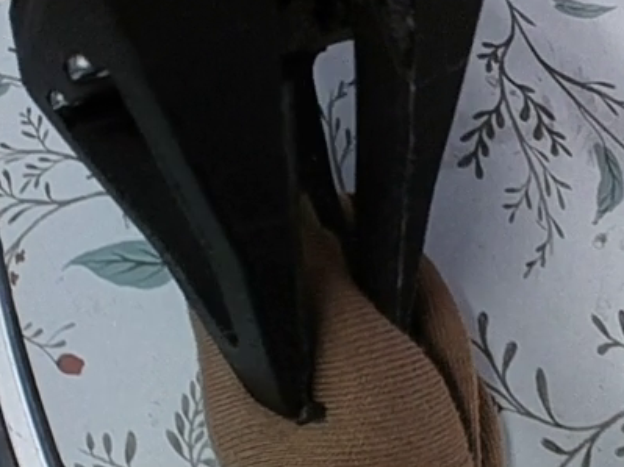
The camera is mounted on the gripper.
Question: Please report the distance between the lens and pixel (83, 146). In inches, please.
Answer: 3.2 in

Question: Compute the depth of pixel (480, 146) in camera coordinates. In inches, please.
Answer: 5.7 in

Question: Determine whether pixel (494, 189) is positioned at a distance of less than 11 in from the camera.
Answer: yes

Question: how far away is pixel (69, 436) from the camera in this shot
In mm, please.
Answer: 123 mm

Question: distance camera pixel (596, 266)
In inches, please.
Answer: 5.1 in

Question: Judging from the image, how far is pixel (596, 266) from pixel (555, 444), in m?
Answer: 0.048 m

